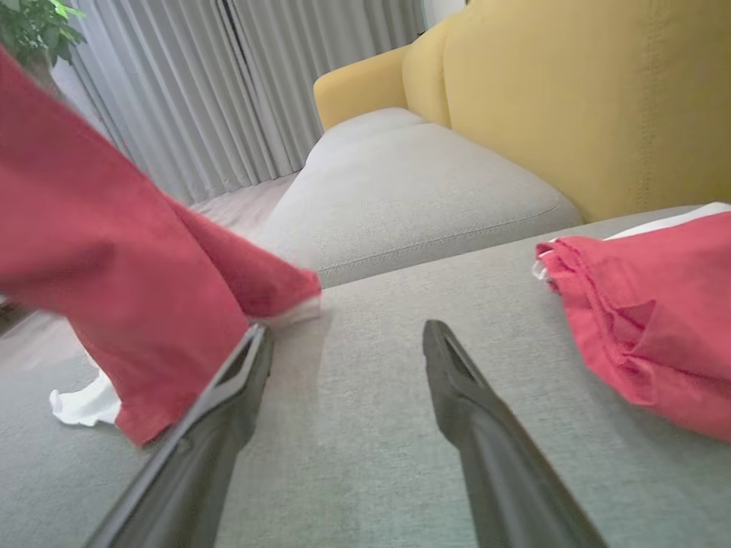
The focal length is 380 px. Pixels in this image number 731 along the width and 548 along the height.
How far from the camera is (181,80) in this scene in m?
3.233

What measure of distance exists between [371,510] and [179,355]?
5.26 inches

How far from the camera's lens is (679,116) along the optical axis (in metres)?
0.437

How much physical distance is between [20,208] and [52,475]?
0.192 m

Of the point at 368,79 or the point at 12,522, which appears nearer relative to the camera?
the point at 12,522

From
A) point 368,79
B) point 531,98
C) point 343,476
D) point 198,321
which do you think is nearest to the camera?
point 343,476

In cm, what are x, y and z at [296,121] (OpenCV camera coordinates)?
(-61.0, -133.7, 338.5)

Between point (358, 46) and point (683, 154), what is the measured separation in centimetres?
322.5

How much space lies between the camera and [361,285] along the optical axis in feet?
1.264

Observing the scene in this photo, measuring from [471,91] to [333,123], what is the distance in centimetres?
173.2

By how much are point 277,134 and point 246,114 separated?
310 millimetres

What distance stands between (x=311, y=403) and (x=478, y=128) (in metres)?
1.030

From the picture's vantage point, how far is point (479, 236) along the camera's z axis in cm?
54.1

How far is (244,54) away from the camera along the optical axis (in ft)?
10.379

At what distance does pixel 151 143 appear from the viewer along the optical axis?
3417 mm

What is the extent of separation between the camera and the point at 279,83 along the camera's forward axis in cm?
325.9

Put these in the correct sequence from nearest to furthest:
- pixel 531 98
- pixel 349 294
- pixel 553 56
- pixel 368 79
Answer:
pixel 349 294 → pixel 553 56 → pixel 531 98 → pixel 368 79

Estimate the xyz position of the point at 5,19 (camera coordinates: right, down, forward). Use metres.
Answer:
(-2.262, -1.618, 2.237)

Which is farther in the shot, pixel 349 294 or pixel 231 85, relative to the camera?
pixel 231 85

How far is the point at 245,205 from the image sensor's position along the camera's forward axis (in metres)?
2.854

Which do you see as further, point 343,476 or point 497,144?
point 497,144

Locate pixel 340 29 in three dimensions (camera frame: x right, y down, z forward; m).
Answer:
(-0.201, -1.940, 3.109)

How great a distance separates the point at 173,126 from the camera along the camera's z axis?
3.377 meters
